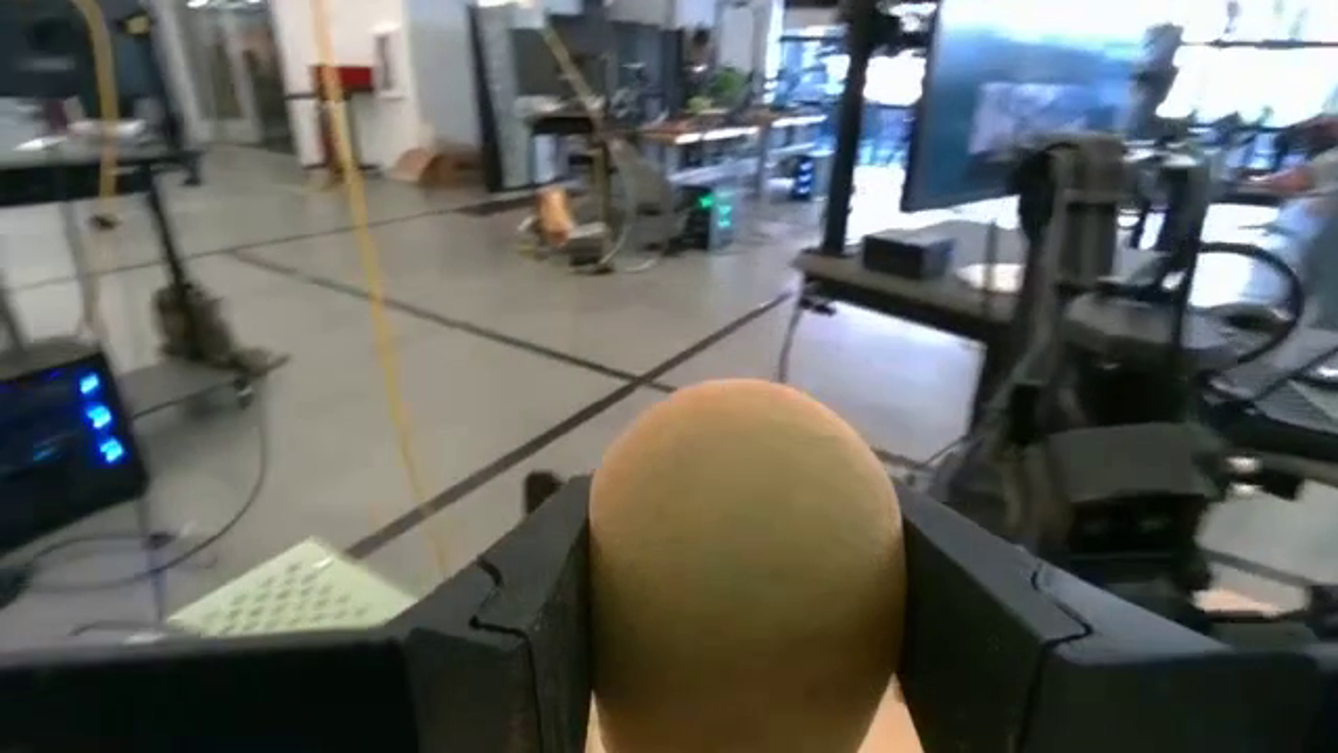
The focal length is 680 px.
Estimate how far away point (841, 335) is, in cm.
365.8
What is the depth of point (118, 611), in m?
1.708
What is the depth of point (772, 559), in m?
0.079
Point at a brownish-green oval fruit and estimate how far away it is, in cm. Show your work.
Pixel: (745, 515)
Opposite edges: (592, 566), (904, 566)
Apparent size = 904 − 592 = 312 px
Actual size ≈ 3.9 cm
Distance = focal length × actual size ÷ apparent size = 680 × 3.9 ÷ 312 = 8.5 cm
